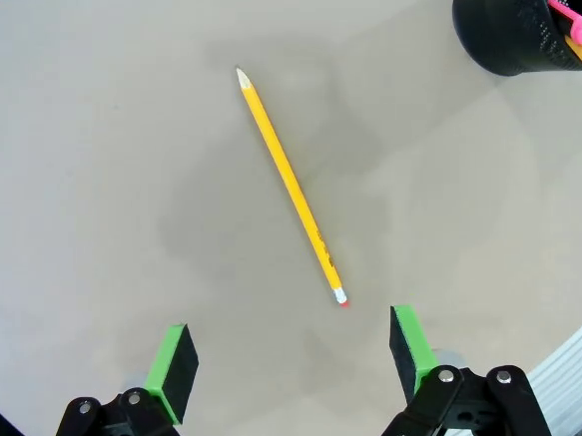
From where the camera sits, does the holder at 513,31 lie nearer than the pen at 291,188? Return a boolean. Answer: True
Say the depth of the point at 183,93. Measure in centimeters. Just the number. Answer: 22.3
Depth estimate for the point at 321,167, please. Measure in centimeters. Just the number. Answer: 24.1
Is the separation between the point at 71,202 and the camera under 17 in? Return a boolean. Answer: True
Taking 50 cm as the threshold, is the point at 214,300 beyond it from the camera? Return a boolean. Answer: False
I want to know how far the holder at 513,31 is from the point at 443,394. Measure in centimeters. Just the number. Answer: 19.0
